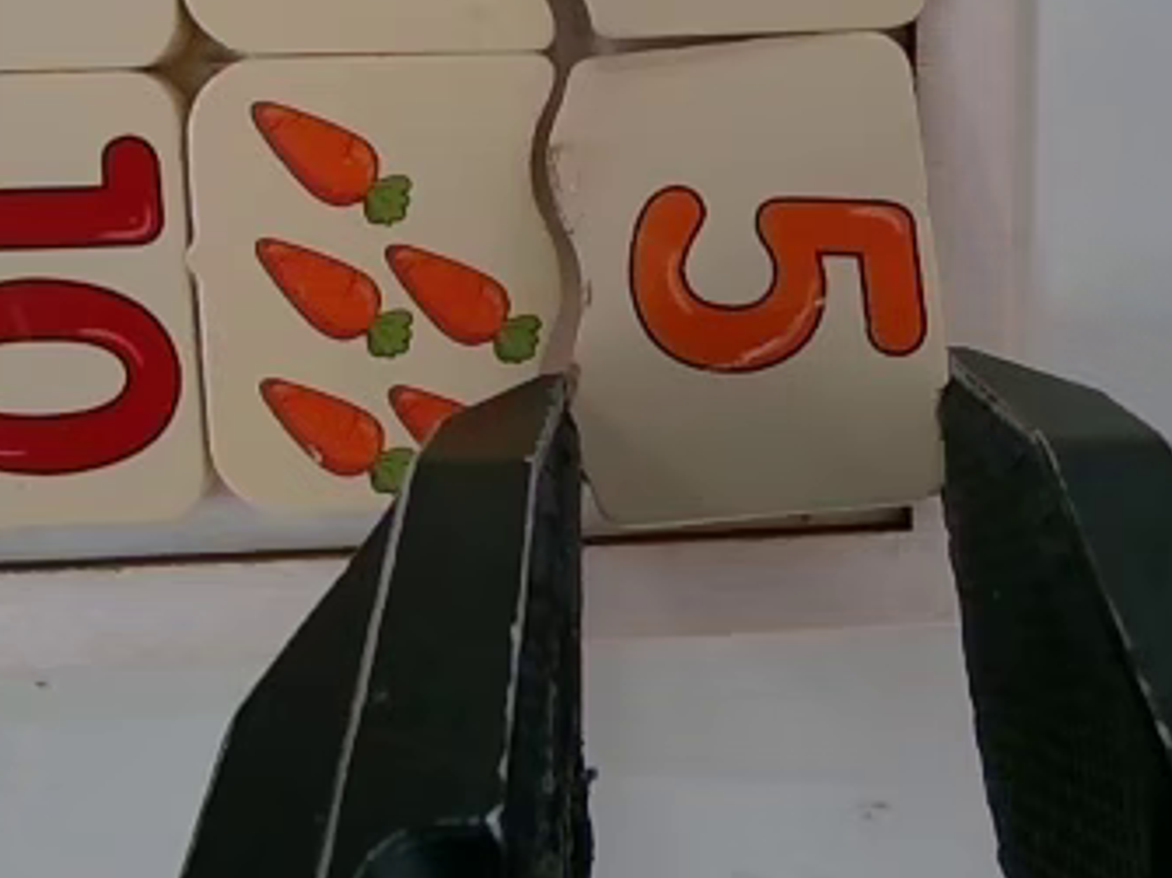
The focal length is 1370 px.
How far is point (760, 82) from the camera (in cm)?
10.1
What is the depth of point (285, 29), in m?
0.101
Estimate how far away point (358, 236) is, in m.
0.104
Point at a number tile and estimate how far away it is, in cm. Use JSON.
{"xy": [739, 180], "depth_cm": 10.1}
